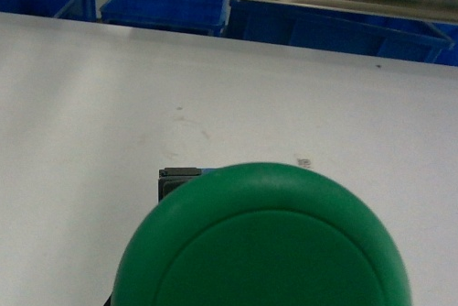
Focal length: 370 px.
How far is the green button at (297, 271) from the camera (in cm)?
7.0
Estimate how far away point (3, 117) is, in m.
0.428
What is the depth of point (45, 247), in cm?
32.2
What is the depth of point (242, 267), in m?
0.066
